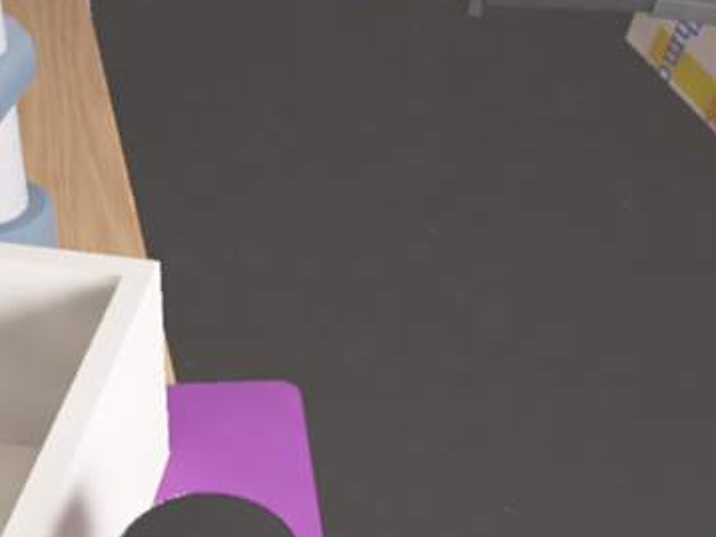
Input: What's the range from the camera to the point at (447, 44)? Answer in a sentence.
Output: The point at (447, 44) sits 271cm from the camera.
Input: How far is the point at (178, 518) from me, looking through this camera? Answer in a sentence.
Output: Measured from the camera, the point at (178, 518) is 35cm away.
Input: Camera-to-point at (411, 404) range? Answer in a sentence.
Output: The point at (411, 404) appears at a camera distance of 171cm.
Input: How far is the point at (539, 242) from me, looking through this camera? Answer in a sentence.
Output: The z-distance from the camera to the point at (539, 242) is 207cm.
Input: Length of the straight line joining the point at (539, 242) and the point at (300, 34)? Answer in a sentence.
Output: In the real scene, the point at (539, 242) and the point at (300, 34) are separated by 94cm, point to point.
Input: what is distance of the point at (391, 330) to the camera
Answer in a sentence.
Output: The point at (391, 330) has a depth from the camera of 184cm.
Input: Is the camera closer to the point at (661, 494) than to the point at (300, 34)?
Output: yes
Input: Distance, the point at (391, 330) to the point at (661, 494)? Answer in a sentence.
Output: The Euclidean distance from the point at (391, 330) to the point at (661, 494) measures 48cm.
